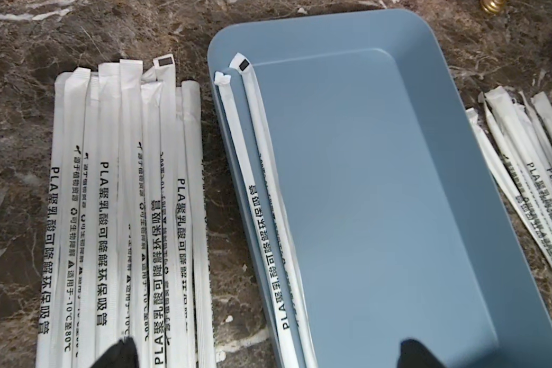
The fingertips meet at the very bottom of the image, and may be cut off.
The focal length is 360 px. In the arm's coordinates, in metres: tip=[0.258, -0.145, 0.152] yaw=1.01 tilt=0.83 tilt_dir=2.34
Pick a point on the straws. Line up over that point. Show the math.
Straws: pixel (112, 231)
Going straight down, the gripper lands at: (203, 317)
Offset right in the image ≈ -0.058 m
Offset up in the image ≈ 0.046 m
Image right, in the arm's axes = (cos(yaw), sin(yaw)) = (cos(1.01), sin(1.01)) = (0.532, 0.847)
Image up, in the arm's axes = (-sin(yaw), cos(yaw)) = (-0.847, 0.532)
Move = offset right × image right + offset up × image up = -0.058 × (0.532, 0.847) + 0.046 × (-0.847, 0.532) = (-0.070, -0.025) m
Target = tip + move = (0.258, -0.145) + (-0.070, -0.025) = (0.188, -0.170) m
Distance to move = √((-0.070)² + (-0.025)²) = 0.074 m
Lined up before the move (within 0.02 m)? 0.074 ≥ 0.02, so no
